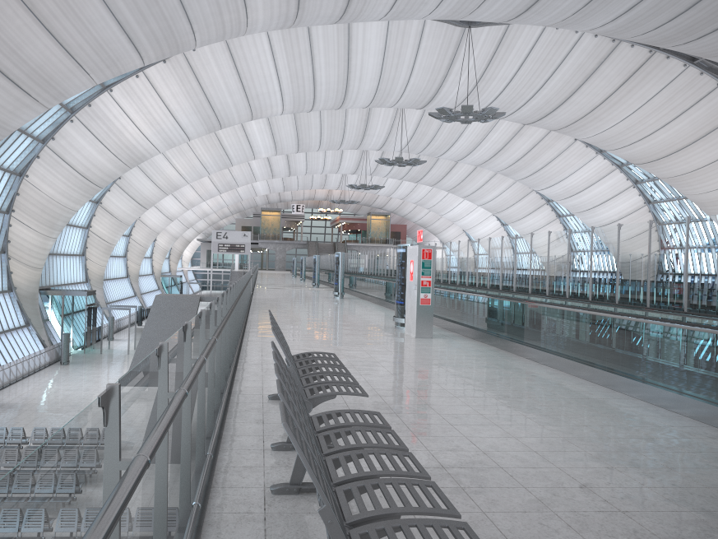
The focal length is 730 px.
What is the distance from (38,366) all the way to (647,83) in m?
38.0

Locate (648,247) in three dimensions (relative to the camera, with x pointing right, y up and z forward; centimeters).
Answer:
(437, 34, 1115)

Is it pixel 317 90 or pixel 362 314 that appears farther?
pixel 317 90

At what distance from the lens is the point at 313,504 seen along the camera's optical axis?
425 centimetres

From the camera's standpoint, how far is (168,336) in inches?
965

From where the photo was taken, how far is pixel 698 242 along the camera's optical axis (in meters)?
9.95

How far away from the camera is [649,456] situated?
5.68m

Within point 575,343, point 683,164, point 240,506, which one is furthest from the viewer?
point 683,164

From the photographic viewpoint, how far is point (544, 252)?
1523cm

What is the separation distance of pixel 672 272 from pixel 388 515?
8.96 m

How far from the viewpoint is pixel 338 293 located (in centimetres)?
2952

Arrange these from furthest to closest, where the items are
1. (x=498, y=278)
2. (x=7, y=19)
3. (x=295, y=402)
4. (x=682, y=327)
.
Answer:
(x=7, y=19), (x=498, y=278), (x=682, y=327), (x=295, y=402)

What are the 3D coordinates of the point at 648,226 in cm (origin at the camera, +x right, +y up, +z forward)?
(440, 65, 1123)

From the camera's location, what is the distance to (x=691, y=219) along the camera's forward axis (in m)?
10.1

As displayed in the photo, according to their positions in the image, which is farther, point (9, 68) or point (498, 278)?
point (9, 68)

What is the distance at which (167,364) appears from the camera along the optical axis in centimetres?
279

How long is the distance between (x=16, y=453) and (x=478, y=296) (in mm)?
14090

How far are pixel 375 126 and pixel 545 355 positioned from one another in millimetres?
51223

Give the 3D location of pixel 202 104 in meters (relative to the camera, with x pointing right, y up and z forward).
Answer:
(-8.95, 9.42, 41.38)

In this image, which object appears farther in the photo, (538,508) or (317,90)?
(317,90)

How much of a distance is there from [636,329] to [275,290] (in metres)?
27.8

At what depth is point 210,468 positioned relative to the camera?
4822 millimetres

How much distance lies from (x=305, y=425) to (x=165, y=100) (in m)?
39.4
